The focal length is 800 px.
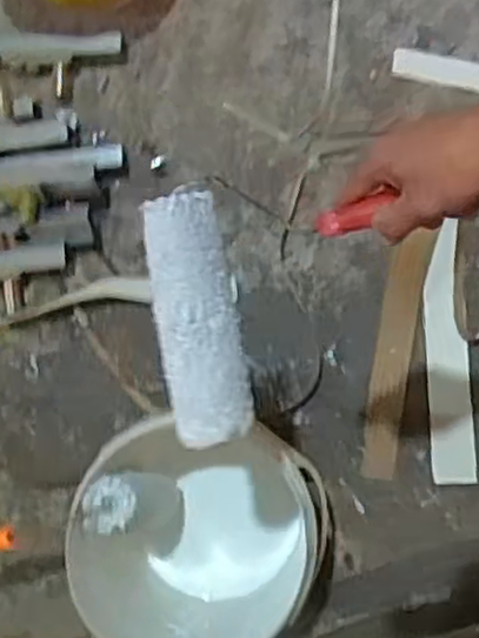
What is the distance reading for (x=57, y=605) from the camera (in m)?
1.256

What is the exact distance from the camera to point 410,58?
4.127 feet

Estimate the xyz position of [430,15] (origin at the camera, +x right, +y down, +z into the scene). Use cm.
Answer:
(31.2, -49.8, 125.5)

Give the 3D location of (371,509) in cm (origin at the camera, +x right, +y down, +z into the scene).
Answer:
(19.6, 28.0, 121.6)

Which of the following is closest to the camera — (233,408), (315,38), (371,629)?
(233,408)

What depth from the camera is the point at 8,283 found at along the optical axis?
127.3 centimetres

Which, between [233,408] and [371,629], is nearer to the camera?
[233,408]

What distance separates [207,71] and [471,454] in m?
0.751

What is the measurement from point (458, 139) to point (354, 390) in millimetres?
770

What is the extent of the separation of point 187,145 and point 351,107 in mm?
272

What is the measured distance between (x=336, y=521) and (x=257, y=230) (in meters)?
0.453

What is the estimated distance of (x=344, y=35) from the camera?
50.84 inches

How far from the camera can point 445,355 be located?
4.061 ft

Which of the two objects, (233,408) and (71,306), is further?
(71,306)

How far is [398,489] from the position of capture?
1217 mm

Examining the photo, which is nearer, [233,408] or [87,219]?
[233,408]

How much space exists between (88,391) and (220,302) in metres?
0.635

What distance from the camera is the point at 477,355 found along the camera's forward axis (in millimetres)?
1230

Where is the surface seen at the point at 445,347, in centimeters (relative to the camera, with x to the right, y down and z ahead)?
(31.9, 4.4, 123.5)

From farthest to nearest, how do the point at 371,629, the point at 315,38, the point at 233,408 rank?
1. the point at 315,38
2. the point at 371,629
3. the point at 233,408

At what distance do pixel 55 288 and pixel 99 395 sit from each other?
0.180 m

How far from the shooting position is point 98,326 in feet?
4.180

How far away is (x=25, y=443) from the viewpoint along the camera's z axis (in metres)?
1.274
